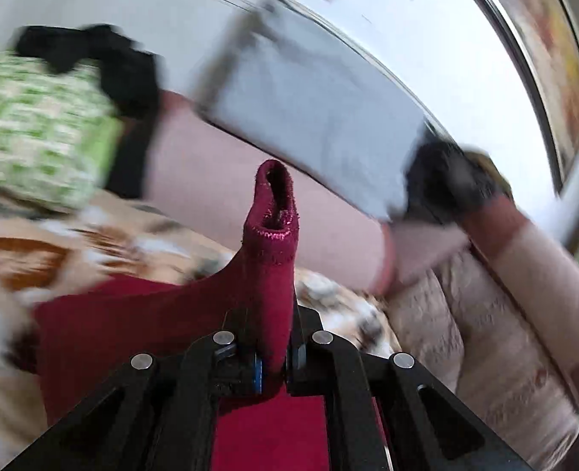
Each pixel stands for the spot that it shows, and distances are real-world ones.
The vector from the point at x=175, y=244 to the point at x=355, y=256 has a length of 42.9 centimeters.
Seen from the camera, the point at x=267, y=424 lies at a depth of 28.3 centimeters.
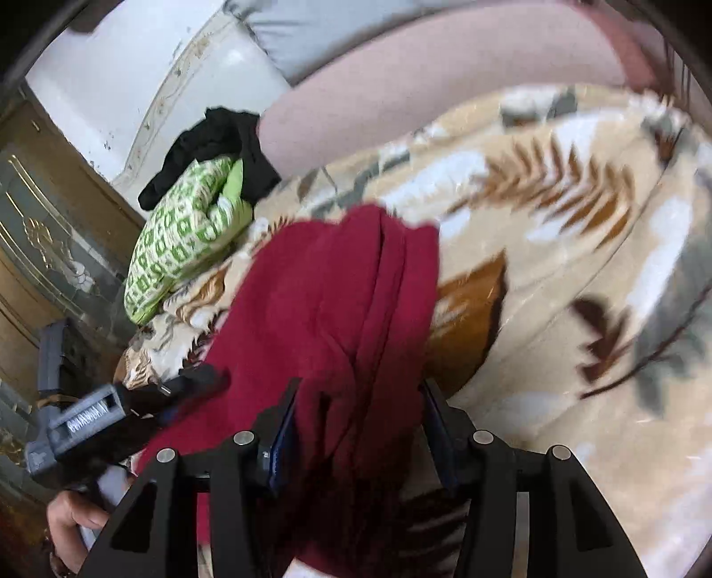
The vector from the point at x=495, y=430 to the point at x=557, y=410 has a length of 3.1 centimeters.
Seen from the camera, the point at x=278, y=171 lies at a depth of 41.9 centimeters.
